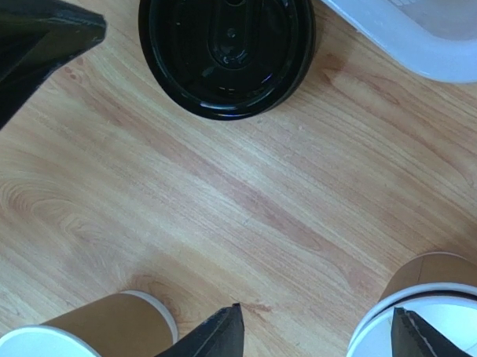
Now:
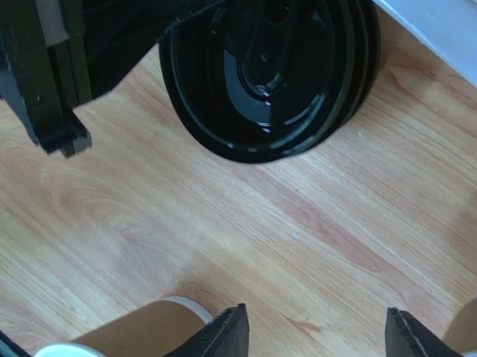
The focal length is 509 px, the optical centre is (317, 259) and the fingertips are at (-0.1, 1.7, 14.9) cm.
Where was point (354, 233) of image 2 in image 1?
[298, 217]
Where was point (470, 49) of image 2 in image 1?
[401, 39]
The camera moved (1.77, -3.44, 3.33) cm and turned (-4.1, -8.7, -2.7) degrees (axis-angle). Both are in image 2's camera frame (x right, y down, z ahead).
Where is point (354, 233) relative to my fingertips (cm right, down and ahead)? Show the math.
In image 1: (298, 217)
Lens distortion: small
Corrected for the turn = (298, 217) rotated by (4.1, 8.7, 2.7) degrees = (379, 181)
Disparity in y = 181 - 233 = -52 px
Pixels from centre = 181 - 259 = -78 px
Depth = (focal length · move down - pixels from centre · move ahead) / disparity = (509 · (-3.44) - (-78) · 3.33) / (-52) = (-1750.96 - (-259.74)) / (-52) = -1491.22 / (-52) = 28.7 cm
Right of the camera = (x - centre x) · depth / focal length = (354 - 317) · 28.7 / 509 = 2.1 cm
Down from the camera = (y - centre y) · depth / focal length = (233 - 259) · 28.7 / 509 = -1.5 cm
From the fingertips = (right, down, depth) - fingertips = (2.1, -1.5, 28.7) - (-0.1, 1.7, 14.9) = (2.2, -3.2, 13.8) cm
Between the fingers? no
